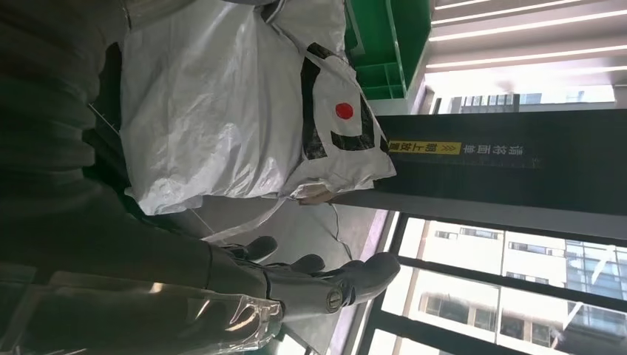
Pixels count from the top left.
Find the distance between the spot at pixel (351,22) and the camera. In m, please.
I'd estimate 0.49 m.
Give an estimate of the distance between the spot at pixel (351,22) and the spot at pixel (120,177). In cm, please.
It's about 40 cm.
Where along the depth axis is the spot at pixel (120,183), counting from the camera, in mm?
Somewhere near 247 mm.
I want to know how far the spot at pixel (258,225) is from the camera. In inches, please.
That's 15 in.
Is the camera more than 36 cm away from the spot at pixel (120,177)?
No
